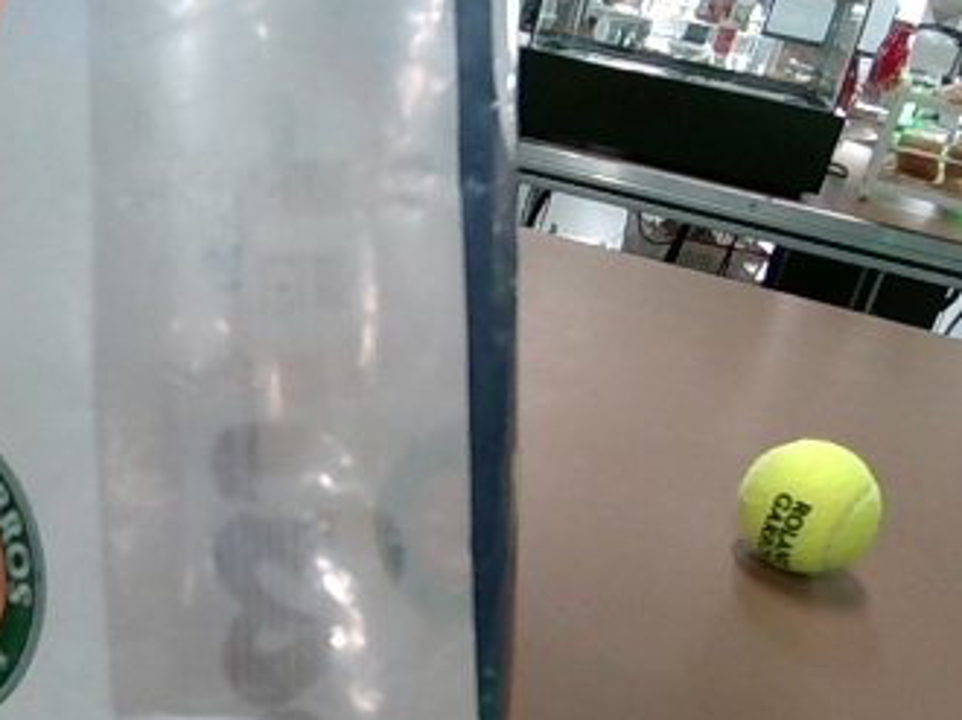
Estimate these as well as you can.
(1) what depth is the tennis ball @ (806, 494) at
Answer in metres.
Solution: About 0.551 m
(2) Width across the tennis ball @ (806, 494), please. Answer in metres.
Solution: About 0.066 m
